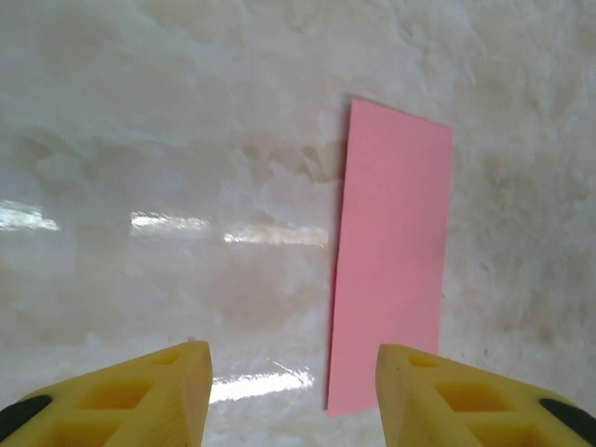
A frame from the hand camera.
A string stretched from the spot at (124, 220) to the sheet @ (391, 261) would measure 6.4 inches.
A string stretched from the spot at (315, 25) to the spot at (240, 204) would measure 4.4 inches.
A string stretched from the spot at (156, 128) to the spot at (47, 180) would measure 2.0 inches.
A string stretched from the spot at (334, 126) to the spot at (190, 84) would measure 3.4 inches.
